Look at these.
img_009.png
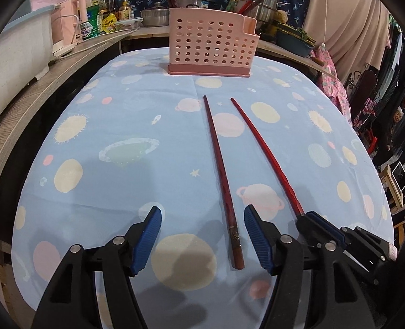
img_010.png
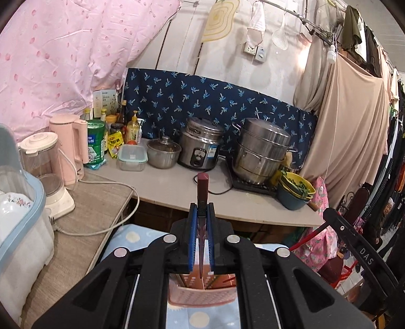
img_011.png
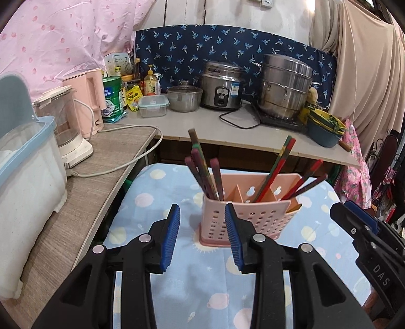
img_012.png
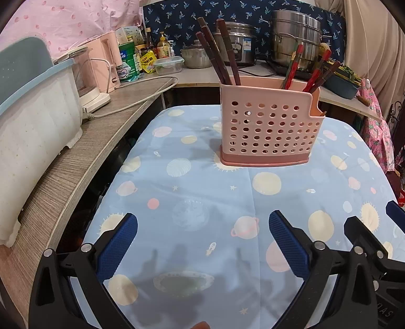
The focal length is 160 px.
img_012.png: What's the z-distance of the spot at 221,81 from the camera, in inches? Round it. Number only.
8
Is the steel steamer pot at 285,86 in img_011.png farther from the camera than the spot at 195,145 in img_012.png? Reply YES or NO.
YES.
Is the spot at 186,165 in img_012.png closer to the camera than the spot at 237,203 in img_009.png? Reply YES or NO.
NO.
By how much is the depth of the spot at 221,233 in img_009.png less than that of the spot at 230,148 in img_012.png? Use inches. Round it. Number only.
5
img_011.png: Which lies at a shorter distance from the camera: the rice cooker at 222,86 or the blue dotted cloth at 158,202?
blue dotted cloth
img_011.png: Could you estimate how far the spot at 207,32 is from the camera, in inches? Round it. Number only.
30
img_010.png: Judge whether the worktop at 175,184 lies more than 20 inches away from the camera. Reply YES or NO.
YES.
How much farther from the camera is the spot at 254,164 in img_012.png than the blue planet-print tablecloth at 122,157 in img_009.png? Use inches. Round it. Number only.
5
